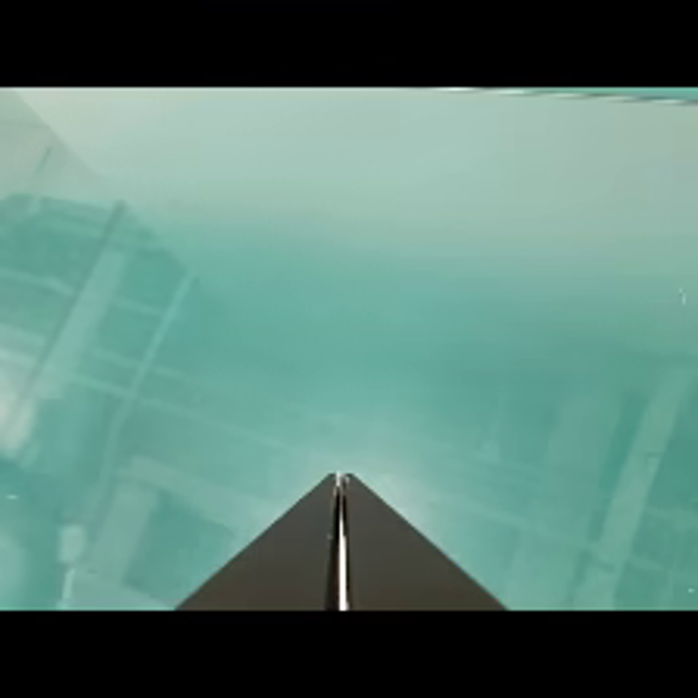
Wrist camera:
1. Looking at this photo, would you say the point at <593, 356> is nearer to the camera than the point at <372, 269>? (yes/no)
Yes
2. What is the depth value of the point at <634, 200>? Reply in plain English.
Approximately 499 mm.
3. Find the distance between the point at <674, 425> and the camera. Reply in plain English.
Approximately 435 mm.
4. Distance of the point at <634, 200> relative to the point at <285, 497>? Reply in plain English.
Approximately 319 mm.
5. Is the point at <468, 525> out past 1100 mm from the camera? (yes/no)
No
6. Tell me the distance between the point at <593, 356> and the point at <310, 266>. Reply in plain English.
223 mm
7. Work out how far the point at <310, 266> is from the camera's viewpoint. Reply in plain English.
The point at <310, 266> sits about 568 mm away.
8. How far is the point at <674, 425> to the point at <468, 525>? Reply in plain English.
Approximately 138 mm.
